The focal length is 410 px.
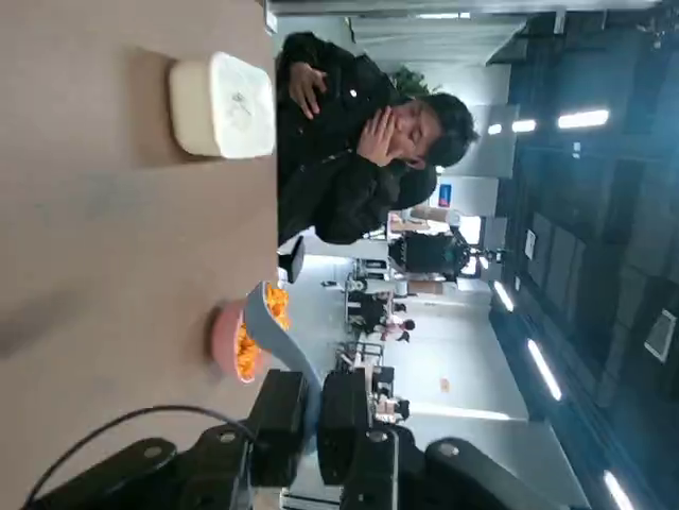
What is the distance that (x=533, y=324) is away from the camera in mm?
6993

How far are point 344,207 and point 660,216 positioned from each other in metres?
4.104

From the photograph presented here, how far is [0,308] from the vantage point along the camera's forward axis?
0.957 feet

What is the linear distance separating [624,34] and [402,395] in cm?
576.4

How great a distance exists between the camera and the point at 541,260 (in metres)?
6.825

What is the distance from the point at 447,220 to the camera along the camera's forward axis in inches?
95.43

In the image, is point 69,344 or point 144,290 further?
point 144,290

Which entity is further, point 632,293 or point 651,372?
point 632,293

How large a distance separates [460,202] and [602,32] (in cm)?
316.0

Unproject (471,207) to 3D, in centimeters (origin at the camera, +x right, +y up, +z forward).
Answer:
(233.1, 93.5, 742.7)

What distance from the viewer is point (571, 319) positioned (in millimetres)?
5693

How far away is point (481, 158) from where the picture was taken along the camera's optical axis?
7.271m

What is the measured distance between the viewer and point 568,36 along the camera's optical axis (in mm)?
5728

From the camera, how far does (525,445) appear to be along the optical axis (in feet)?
19.317

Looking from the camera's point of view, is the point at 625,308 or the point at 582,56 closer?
the point at 625,308

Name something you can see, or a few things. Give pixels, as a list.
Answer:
- spoon (278,327)

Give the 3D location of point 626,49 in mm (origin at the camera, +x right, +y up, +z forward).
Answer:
(3216, 2379, 4616)

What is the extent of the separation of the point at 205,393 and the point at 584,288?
19.265 ft
